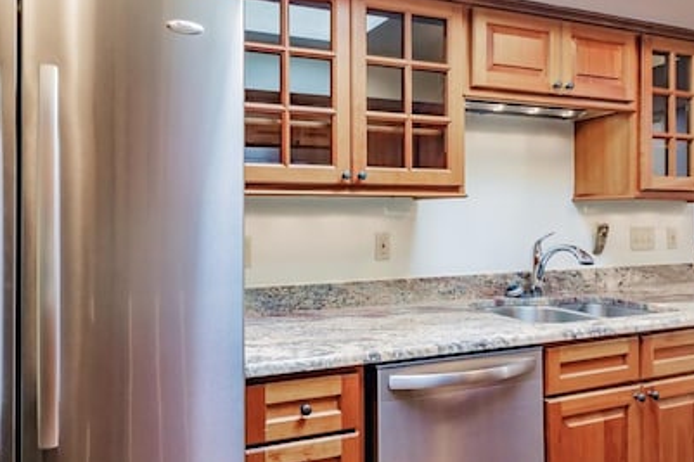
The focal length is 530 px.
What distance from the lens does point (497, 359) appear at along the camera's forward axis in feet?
5.23

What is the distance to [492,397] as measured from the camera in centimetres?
157

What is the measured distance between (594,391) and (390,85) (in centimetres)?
124

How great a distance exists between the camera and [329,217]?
2.14m

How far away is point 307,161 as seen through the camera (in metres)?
1.81

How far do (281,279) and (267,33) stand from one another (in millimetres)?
870

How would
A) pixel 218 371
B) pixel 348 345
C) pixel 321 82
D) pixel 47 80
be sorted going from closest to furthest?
pixel 47 80 < pixel 218 371 < pixel 348 345 < pixel 321 82

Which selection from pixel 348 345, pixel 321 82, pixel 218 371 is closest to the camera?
pixel 218 371

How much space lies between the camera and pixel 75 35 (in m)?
0.96

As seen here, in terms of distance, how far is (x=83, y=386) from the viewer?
93 centimetres

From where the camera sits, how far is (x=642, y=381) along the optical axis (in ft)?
6.29

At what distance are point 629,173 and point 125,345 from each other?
237 cm

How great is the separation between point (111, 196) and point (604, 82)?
7.20 feet

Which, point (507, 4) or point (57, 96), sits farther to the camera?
point (507, 4)

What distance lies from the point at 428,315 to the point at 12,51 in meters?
1.54

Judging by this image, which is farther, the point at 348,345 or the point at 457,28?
the point at 457,28

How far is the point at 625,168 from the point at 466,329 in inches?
53.8

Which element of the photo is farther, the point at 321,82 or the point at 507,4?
the point at 507,4

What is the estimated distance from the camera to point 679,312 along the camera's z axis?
208 cm

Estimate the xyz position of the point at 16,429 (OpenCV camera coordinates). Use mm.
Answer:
(-606, 365, 867)

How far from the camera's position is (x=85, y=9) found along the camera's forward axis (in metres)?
0.98

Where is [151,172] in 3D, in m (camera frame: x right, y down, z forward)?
(-0.40, -0.12, 1.03)

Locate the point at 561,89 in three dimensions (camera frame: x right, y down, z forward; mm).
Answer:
(840, -559, 2316)
